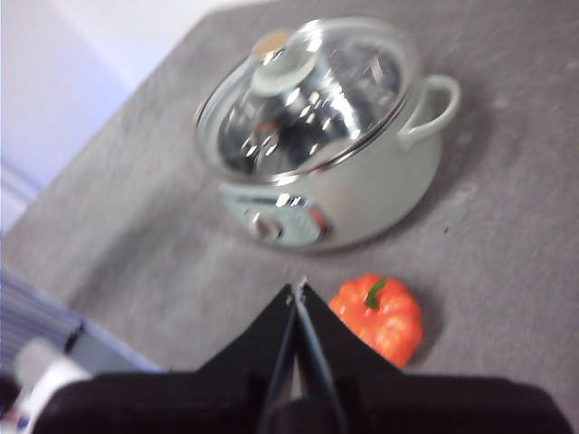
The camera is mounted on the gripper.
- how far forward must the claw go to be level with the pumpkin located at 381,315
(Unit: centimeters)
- 16.6 cm
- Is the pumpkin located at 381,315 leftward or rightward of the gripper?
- right
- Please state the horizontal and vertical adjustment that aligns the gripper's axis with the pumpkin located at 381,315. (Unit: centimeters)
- right: 7.0 cm, down: 12.4 cm
